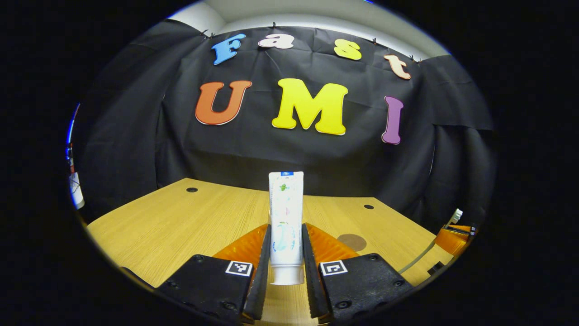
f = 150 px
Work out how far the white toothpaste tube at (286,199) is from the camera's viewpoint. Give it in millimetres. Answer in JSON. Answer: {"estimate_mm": 136}
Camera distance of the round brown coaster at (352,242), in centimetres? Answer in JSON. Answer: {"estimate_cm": 30.4}
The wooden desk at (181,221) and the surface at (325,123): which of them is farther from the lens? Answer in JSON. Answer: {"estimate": "surface at (325,123)"}
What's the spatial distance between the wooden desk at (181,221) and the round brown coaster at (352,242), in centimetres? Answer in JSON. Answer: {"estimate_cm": 46.2}
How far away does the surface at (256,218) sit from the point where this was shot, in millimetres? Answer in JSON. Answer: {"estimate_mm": 398}
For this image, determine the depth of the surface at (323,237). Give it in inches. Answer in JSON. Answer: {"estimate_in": 4.5}
